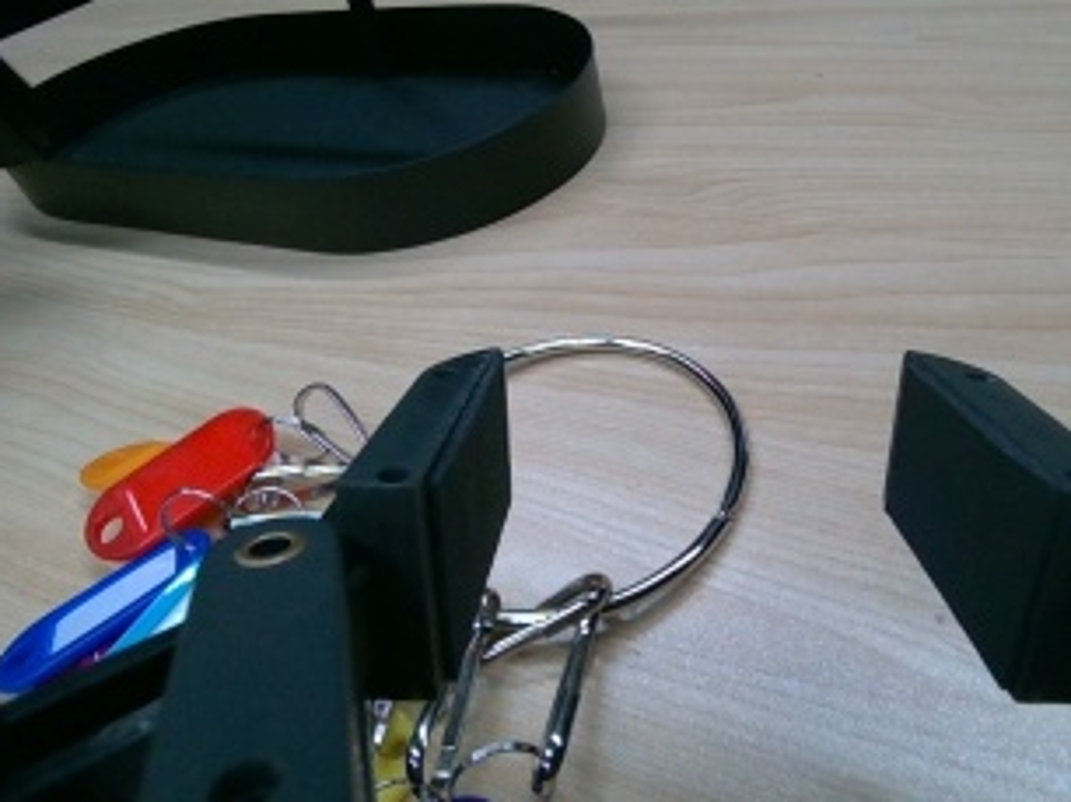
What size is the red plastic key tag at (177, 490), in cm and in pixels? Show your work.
Physical size ~ 4.8 cm
Opposite edges: (90, 549), (270, 429)
Apparent size = sqrt((270 - 90)**2 + (549 - 429)**2) = 216 px
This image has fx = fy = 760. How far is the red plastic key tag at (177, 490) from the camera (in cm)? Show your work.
Depth = focal length * physical size / apparent size = 760 * 4.8 / 216 = 16.9 cm
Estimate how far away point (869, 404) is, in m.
0.18
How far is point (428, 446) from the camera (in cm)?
7.9
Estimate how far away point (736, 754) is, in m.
0.13
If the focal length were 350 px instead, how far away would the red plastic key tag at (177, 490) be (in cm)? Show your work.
Depth = focal length * physical size / apparent size = 350 * 4.8 / 216 = 7.8 cm
